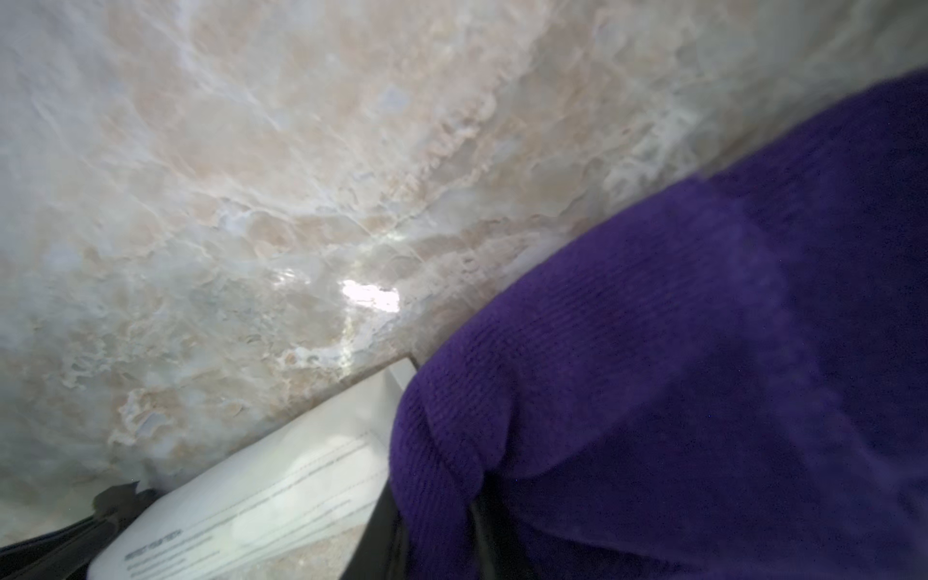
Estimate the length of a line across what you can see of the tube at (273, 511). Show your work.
True span ≈ 3.7 cm
Endpoints: (238, 451), (295, 549)
Span in the image = √((295 - 238)² + (549 - 451)²) = 113 px
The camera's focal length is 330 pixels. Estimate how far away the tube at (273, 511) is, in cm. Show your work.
Distance = focal length · true span / span in the image = 330 · 3.7 / 113 = 10.8 cm
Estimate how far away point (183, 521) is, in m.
0.11
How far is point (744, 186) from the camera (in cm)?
6.8
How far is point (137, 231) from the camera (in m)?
0.09
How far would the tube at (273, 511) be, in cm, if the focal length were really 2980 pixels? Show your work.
Distance = focal length · true span / span in the image = 2980 · 3.7 / 113 = 97.6 cm
